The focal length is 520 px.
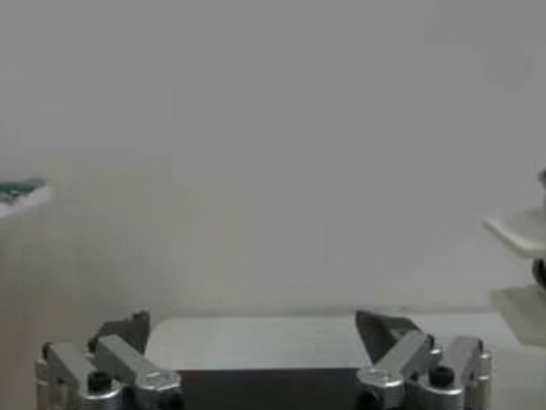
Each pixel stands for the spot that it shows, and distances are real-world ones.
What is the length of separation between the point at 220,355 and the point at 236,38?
39.5 centimetres

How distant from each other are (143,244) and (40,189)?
188 mm

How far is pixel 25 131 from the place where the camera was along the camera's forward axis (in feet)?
2.312

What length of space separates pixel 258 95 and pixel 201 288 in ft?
0.920

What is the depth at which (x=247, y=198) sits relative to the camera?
70.1cm

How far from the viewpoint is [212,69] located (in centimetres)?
67.0

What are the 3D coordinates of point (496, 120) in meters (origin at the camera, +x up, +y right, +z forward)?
(0.104, 0.273, 0.656)

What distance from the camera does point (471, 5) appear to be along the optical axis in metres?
0.632

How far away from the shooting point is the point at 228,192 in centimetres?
70.1

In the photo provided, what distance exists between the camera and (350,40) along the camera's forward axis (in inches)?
25.58

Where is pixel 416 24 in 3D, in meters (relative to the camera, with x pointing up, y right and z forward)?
(0.219, 0.173, 0.641)

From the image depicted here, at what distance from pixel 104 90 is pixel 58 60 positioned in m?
0.076

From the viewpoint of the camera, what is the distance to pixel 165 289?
737 mm

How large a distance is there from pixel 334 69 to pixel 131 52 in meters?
0.270

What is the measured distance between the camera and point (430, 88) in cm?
65.5

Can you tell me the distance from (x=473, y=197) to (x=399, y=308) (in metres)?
0.175

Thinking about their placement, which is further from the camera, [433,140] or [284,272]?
[284,272]

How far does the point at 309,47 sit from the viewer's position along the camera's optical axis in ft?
2.149

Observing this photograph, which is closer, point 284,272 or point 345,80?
point 345,80

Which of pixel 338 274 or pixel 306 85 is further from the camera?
pixel 338 274

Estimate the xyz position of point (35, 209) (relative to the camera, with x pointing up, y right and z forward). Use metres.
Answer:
(-0.007, -0.349, 0.726)
